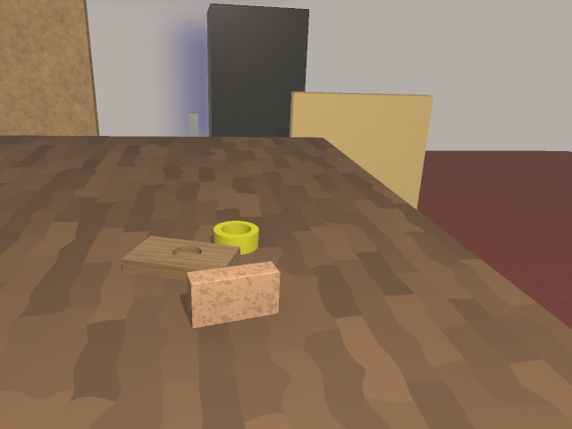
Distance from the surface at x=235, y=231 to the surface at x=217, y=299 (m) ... 0.167
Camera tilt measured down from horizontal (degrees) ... 20
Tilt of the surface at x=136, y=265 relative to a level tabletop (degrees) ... 90
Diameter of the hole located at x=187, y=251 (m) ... 0.028
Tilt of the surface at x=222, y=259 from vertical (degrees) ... 90
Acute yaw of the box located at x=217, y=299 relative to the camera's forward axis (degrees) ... 68
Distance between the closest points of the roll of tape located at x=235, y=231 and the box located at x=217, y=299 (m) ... 0.097
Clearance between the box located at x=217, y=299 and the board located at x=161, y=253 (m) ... 0.039
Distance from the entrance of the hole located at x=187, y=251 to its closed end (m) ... 0.006
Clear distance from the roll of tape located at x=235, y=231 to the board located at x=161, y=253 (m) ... 0.008
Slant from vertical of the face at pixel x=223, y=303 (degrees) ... 0
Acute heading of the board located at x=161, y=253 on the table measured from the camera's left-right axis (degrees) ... 12
